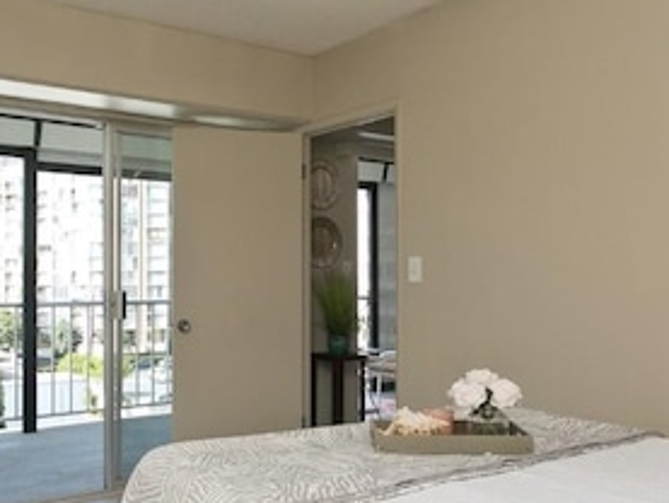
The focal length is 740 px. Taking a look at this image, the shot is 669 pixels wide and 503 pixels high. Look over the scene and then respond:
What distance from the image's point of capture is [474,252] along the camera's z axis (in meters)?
3.33

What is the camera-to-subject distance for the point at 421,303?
356 cm

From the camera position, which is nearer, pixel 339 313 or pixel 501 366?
pixel 501 366

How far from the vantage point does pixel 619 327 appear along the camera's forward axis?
9.23ft

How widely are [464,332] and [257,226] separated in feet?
4.67

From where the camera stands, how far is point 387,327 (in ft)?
23.2

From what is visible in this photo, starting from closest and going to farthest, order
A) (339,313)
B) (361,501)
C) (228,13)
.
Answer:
(361,501), (228,13), (339,313)

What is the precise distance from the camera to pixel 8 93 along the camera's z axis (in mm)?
3375

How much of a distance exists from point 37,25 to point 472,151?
203cm

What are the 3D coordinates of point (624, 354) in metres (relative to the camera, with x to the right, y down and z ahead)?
(1.02, 0.37, 2.80)

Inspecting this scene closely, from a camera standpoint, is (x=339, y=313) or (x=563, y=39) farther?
(x=339, y=313)

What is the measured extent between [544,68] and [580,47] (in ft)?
0.52

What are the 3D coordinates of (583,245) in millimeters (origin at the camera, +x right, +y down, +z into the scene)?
(916, -17, 2939)

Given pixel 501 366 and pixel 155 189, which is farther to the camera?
pixel 155 189

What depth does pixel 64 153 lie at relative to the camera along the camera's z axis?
567 cm

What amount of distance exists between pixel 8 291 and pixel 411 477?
15.2 ft

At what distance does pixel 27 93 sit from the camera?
3.40 m

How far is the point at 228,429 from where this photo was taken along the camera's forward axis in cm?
403

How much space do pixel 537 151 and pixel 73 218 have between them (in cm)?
383

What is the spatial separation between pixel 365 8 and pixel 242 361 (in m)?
1.95

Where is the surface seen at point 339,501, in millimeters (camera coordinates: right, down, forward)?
(4, 491, 1444)

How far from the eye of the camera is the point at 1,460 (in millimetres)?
4510

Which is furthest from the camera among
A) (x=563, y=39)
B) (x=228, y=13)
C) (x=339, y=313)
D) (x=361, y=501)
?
(x=339, y=313)
